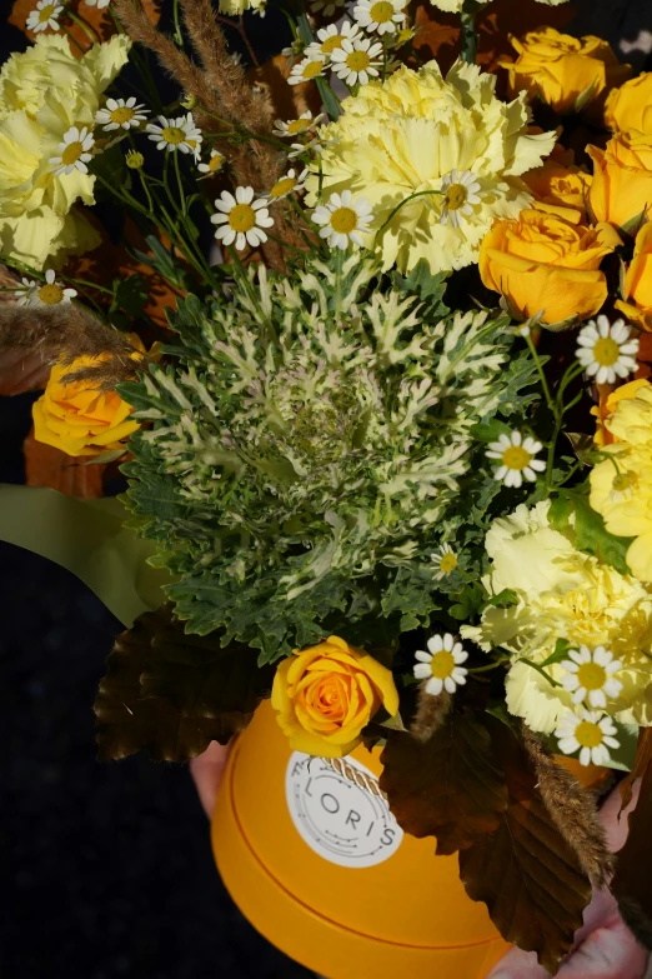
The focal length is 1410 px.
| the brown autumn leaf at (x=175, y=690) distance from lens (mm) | 452 |
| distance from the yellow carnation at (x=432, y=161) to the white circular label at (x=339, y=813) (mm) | 239 |
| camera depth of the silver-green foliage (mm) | 429 |
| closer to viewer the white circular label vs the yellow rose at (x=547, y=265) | yellow rose |
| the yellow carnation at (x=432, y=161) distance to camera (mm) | 441 |
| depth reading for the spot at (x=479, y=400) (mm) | 437 |
